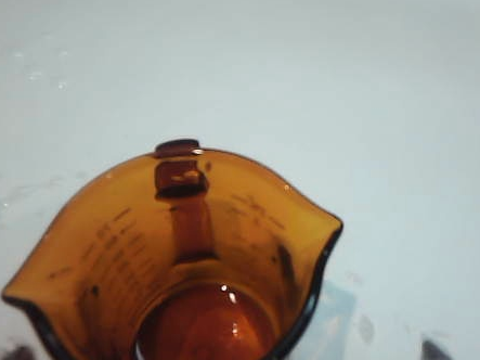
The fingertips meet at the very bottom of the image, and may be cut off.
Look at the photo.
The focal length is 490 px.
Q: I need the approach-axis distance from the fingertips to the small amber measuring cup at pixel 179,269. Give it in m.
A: Around 0.048 m.
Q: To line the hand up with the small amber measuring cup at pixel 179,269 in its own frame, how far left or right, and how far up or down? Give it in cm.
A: Left: 2.1 cm / down: 2.6 cm.
